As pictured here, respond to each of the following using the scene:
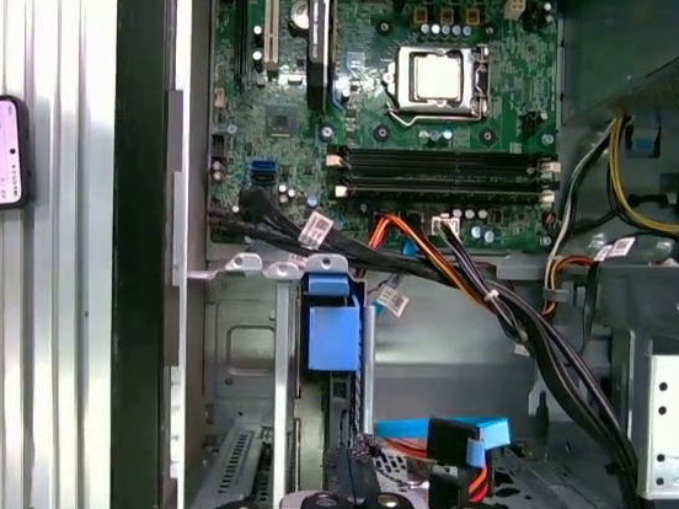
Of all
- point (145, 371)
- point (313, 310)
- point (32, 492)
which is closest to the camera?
point (145, 371)

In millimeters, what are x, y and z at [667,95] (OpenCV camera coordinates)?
(197, -96, 305)

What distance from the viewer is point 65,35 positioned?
352 millimetres

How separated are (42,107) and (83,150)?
0.043 m

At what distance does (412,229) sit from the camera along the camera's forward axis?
0.305 m

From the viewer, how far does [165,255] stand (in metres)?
0.183

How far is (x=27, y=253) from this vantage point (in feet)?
1.133

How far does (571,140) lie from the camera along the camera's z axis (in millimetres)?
368

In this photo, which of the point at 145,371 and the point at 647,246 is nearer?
the point at 145,371

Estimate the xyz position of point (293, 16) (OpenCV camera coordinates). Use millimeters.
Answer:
(-32, -164, 341)

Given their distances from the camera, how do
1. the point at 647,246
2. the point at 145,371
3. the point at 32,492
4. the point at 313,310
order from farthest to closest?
the point at 32,492 → the point at 647,246 → the point at 313,310 → the point at 145,371

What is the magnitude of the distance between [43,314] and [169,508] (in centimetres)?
22.7

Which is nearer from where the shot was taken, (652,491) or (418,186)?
(652,491)

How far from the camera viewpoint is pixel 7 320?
0.343 m

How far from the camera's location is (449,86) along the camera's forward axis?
1.140 ft

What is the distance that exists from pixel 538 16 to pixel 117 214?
12.73 inches

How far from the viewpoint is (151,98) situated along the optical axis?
0.601ft

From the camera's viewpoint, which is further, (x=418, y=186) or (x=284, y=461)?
(x=418, y=186)

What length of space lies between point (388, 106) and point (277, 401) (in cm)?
22.7

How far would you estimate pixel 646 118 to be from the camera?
0.353 m

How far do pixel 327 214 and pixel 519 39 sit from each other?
0.607 feet

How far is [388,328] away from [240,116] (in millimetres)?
185

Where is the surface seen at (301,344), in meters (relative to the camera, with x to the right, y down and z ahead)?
(-0.016, 0.038, 0.204)
